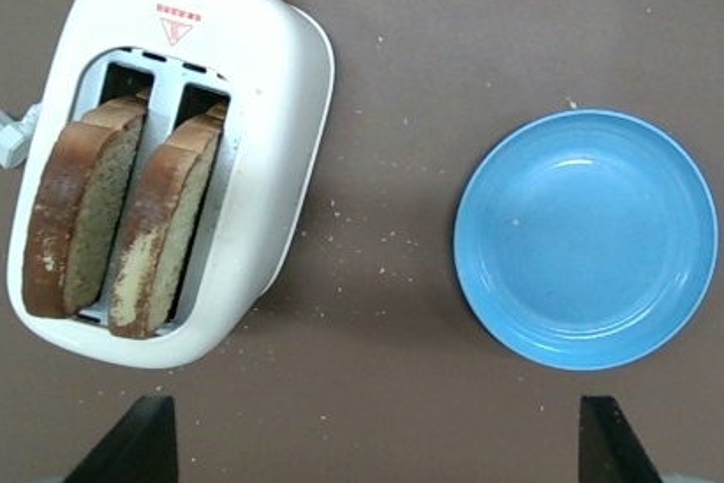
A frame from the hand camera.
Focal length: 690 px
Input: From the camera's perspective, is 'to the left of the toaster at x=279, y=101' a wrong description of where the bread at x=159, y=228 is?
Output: no
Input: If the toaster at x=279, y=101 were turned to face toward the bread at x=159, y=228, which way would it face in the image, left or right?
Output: left
